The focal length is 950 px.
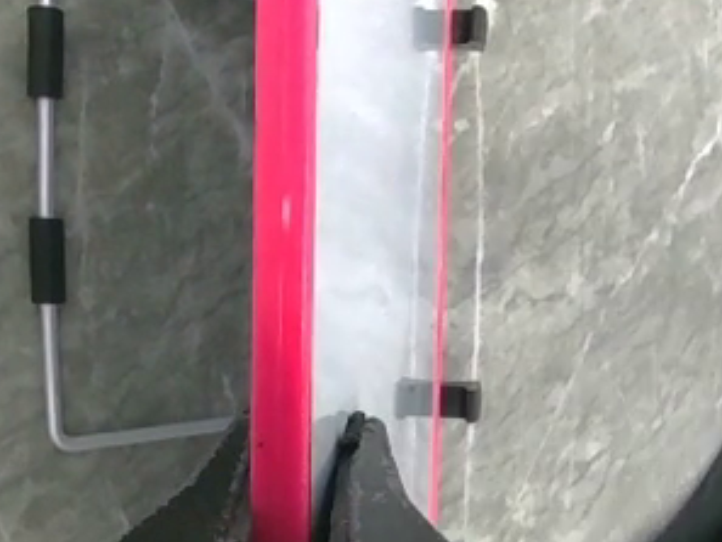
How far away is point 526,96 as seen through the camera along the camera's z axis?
17.14 inches

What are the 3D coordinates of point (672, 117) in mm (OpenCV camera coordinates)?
(166, -81, 513)

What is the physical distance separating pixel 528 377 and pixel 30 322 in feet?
0.79

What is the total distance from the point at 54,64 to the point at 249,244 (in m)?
0.09

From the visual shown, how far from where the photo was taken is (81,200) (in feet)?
0.98

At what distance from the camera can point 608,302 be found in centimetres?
48.4

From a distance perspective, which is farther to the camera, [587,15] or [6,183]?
[587,15]

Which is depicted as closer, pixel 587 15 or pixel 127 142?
pixel 127 142

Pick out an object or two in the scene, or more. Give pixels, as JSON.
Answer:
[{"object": "bent wire stand", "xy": [47, 261]}]

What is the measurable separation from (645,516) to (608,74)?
0.774 feet

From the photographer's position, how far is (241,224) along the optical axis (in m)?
0.34

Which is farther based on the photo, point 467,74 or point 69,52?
point 467,74

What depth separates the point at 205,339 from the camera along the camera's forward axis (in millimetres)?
330

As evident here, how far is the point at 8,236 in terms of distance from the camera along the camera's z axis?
28.4cm

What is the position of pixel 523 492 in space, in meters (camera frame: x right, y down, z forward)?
(0.077, 0.104, 0.445)

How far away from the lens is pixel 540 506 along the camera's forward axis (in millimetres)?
453

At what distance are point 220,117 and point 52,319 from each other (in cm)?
9.1

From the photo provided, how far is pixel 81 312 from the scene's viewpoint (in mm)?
300
